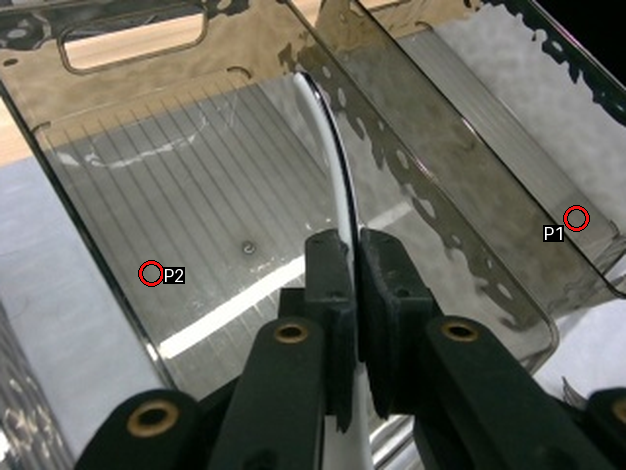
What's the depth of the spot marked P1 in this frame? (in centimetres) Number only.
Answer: 33.7
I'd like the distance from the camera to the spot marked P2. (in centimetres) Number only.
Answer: 23.0
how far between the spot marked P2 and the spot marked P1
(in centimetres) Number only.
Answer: 31.9
